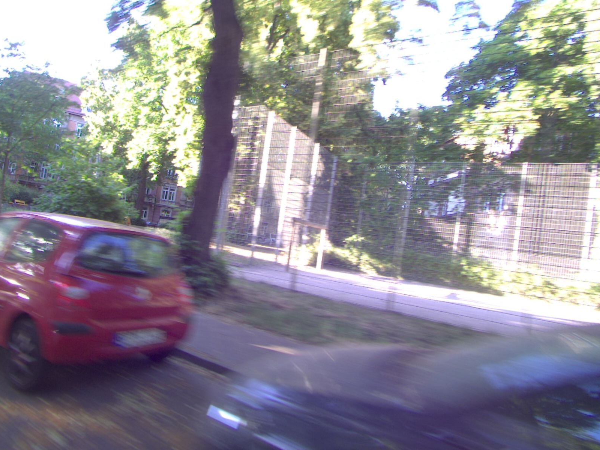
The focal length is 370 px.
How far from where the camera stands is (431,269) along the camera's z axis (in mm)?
19021

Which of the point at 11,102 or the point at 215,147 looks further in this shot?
the point at 11,102

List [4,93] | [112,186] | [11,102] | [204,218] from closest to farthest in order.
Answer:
1. [204,218]
2. [4,93]
3. [11,102]
4. [112,186]

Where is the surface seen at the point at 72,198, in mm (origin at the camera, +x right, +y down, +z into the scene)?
(-9060, -1012, 14319)

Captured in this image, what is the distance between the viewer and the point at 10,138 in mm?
12395

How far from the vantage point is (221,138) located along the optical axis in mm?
6806

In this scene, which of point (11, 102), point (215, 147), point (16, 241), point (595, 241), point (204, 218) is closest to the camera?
point (16, 241)

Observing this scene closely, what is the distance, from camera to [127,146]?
30.7 meters

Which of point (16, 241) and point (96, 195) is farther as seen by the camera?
point (96, 195)

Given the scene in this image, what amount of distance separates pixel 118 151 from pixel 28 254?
35979 mm

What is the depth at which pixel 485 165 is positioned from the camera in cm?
784

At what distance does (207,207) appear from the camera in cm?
726

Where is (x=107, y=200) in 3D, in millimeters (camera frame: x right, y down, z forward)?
(-7725, -933, 14453)

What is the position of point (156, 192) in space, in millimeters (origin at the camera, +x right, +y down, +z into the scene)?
(-23518, -5109, 59543)

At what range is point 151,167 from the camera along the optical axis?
3196 centimetres

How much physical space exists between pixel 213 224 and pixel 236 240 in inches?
646

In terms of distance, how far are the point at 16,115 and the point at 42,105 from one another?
2.92 ft

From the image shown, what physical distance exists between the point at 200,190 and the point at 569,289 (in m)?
16.8

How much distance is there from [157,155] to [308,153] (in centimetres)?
2397

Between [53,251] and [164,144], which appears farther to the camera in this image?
[164,144]

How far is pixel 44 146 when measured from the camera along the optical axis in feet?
41.6

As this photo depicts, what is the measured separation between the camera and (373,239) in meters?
20.7

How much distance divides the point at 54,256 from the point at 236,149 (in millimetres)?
4406
